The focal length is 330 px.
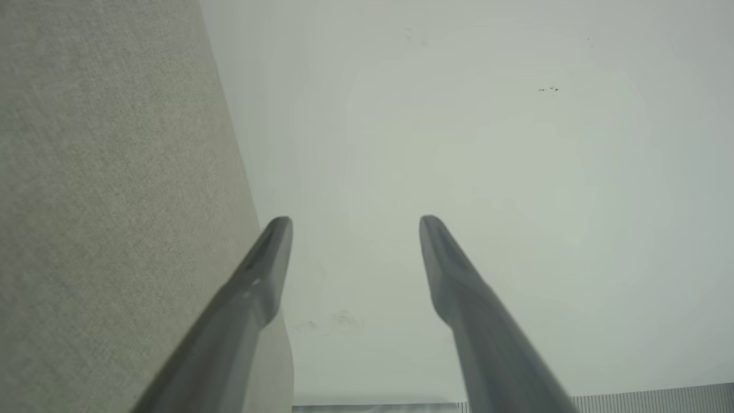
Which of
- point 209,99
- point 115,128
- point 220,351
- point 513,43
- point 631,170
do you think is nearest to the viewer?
point 220,351

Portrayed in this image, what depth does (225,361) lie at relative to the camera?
0.205 ft

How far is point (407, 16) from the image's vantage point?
1.648 feet

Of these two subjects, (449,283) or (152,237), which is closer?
(449,283)

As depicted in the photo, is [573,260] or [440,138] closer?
[440,138]

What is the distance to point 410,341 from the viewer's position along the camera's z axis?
1016 millimetres

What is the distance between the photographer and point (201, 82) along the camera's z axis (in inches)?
12.08

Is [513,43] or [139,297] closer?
[139,297]

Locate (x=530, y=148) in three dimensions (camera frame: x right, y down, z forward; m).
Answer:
(0.331, -0.118, 0.654)

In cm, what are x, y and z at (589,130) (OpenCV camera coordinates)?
(44.4, -15.2, 63.7)

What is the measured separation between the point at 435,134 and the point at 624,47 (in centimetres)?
36.0

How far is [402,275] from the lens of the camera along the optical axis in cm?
84.5

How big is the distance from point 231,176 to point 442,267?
1.101 ft

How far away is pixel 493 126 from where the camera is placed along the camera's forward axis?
24.50 inches

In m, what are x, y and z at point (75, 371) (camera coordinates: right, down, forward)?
(-0.151, 0.086, 0.160)

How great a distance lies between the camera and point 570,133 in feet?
2.098

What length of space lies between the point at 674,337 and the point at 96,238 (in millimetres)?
1379

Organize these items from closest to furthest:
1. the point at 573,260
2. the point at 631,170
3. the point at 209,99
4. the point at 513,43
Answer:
the point at 209,99 < the point at 513,43 < the point at 631,170 < the point at 573,260

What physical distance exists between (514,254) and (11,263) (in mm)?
878

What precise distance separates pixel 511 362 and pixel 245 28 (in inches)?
22.61

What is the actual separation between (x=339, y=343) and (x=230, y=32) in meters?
0.867

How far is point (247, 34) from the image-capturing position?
50.0cm

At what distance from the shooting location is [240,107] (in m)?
0.566
